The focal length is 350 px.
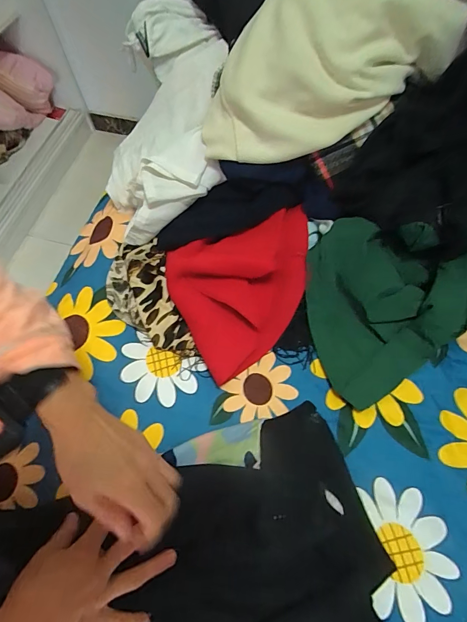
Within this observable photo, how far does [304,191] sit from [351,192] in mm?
65

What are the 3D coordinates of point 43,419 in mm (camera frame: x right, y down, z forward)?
(-165, 93, 304)

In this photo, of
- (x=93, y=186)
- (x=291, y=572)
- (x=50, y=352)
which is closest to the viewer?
(x=50, y=352)

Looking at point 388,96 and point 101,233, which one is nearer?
point 388,96

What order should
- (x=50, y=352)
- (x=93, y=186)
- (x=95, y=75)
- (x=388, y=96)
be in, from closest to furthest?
(x=50, y=352) < (x=388, y=96) < (x=95, y=75) < (x=93, y=186)

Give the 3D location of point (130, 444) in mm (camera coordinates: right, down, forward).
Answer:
(-98, 126, 337)

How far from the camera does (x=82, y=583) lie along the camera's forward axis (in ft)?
1.165

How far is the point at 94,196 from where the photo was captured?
159.8 centimetres

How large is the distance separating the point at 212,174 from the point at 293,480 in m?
0.430

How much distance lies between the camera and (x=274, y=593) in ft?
1.212

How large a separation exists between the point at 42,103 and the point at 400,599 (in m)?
1.774

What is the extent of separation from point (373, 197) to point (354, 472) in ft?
1.184

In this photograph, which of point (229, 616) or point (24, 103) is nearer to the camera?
point (229, 616)

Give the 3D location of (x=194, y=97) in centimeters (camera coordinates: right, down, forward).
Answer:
(-6.2, -33.6, 53.2)

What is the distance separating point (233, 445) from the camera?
0.432 meters

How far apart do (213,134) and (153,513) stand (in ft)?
1.585

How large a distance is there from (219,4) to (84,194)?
48.04 inches

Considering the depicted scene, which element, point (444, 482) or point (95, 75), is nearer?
point (444, 482)

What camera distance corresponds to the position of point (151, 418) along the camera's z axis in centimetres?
48.4

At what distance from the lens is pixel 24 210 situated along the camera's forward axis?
1494 millimetres

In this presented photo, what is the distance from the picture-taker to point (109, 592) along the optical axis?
365 millimetres

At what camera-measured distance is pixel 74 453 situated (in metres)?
0.307

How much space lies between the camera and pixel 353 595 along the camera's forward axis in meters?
0.376
